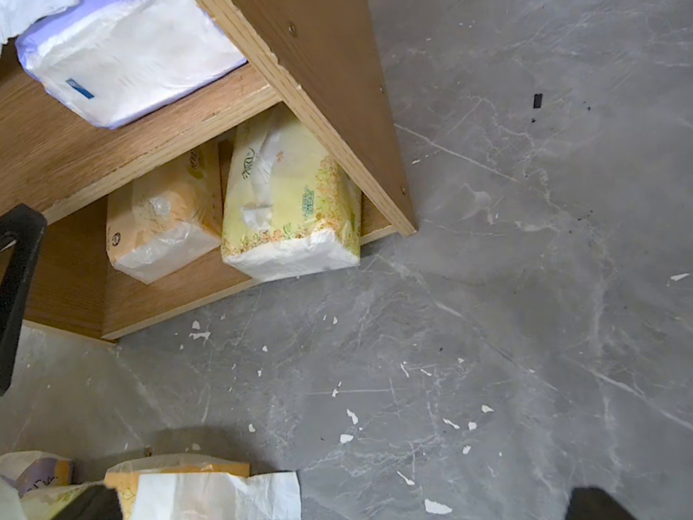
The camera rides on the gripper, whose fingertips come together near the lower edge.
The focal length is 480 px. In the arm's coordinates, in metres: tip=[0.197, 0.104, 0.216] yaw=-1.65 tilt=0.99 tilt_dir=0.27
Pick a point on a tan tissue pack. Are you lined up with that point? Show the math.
Tan tissue pack: pixel (161, 208)
Spot straight below the gripper: (511, 494)
Offset right in the image ≈ -0.227 m
Offset up in the image ≈ 0.186 m
Image right, in the arm's axes = (cos(yaw), sin(yaw)) = (cos(-1.65), sin(-1.65)) = (-0.079, -0.997)
Image up, in the arm's axes = (-sin(yaw), cos(yaw)) = (0.997, -0.079)
Move = offset right * image right + offset up * image up = -0.227 * (-0.079, -0.997) + 0.186 * (0.997, -0.079) = (0.203, 0.212) m
Target = tip + move = (0.197, 0.104) + (0.203, 0.212) = (0.400, 0.316) m
Length of the move = sqrt(0.203^2 + 0.212^2) = 0.294 m
Lined up (within 0.02 m)? 0.294 >= 0.02, so no
